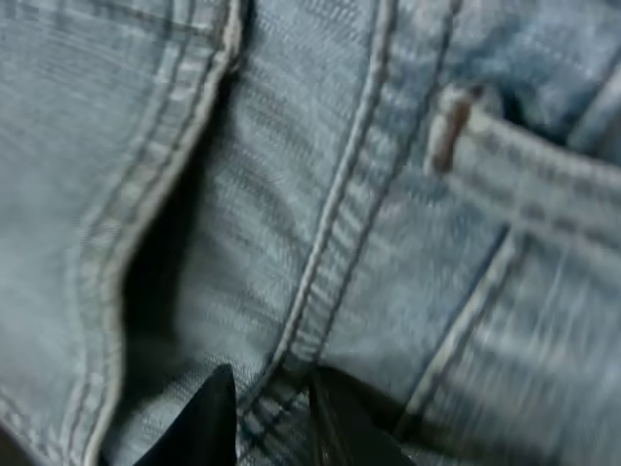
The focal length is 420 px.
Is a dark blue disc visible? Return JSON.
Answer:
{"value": false}
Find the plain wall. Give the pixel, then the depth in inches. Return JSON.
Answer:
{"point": null, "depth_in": null}
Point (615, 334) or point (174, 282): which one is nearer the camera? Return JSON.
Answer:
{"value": "point (615, 334)"}
